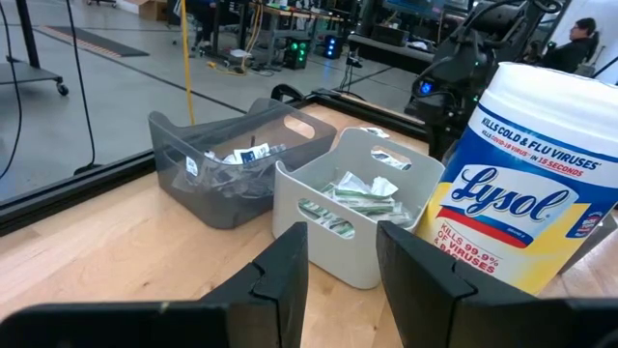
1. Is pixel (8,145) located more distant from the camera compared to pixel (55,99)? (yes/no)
No.
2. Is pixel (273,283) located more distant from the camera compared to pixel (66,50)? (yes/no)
No.
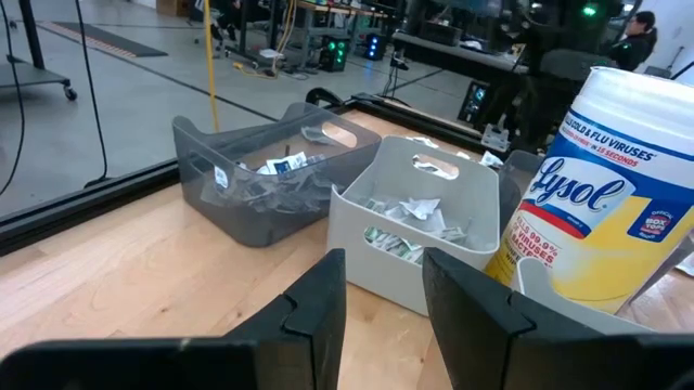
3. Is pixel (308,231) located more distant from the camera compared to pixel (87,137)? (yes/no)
No.
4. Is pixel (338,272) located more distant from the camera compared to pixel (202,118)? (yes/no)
No.
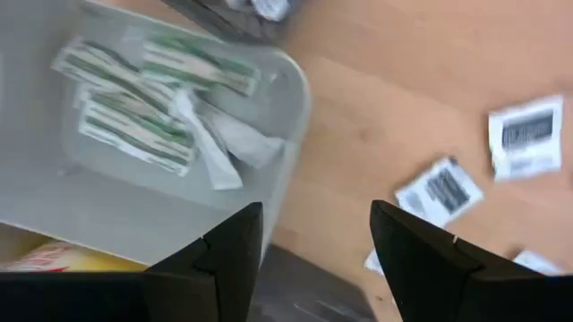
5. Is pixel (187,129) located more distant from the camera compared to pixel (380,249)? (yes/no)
Yes.
